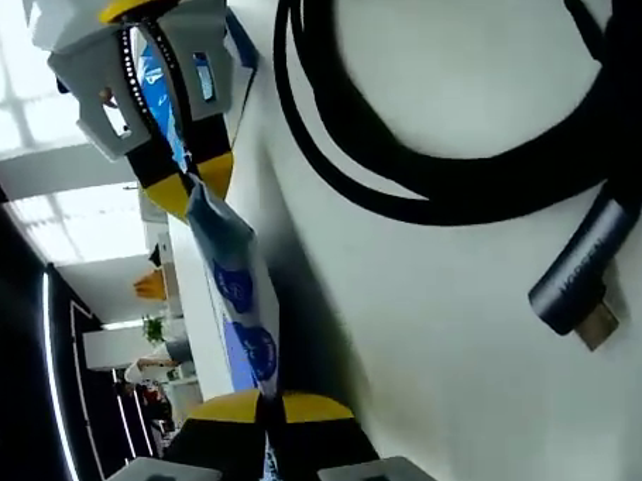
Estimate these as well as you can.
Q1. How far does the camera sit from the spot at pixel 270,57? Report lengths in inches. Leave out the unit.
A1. 5.8

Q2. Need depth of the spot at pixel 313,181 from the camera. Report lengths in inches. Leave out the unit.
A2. 5.0

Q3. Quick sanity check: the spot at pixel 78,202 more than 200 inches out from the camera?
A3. no

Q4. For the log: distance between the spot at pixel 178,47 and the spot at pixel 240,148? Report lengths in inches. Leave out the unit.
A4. 3.9

